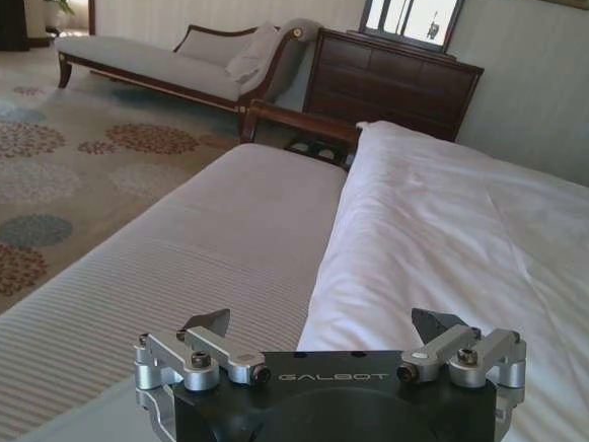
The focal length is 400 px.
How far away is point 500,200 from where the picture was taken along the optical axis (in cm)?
100.4

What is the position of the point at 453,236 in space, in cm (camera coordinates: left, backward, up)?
(-31.7, -78.9, -3.1)

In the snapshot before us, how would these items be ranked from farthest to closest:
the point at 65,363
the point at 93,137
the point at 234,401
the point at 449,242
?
the point at 93,137, the point at 449,242, the point at 65,363, the point at 234,401

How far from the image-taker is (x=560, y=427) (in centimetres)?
40.4

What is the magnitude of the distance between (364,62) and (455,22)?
2.682 ft

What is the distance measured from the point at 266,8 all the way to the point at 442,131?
5.686 feet

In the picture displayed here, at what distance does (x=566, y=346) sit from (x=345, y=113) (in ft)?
8.730

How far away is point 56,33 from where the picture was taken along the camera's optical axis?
452.4 centimetres

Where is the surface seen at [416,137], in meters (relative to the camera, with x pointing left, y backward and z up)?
(-0.432, -1.412, 0.297)

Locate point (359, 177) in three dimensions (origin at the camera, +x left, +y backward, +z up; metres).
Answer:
(-0.184, -1.132, 0.122)

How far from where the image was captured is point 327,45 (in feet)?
9.295

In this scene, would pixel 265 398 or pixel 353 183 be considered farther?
pixel 353 183

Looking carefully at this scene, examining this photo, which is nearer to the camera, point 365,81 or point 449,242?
point 449,242

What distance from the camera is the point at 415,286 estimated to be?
595mm

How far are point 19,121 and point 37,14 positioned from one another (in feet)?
7.957

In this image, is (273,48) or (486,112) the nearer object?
(273,48)

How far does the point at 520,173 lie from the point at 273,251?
36.50 inches

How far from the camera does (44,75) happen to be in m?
3.319

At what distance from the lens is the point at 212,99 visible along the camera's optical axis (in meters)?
2.895

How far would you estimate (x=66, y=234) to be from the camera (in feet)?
5.046

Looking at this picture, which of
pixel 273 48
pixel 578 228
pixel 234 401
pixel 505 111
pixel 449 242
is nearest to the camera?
pixel 234 401

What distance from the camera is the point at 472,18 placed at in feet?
9.716

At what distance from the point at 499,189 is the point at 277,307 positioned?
0.734m
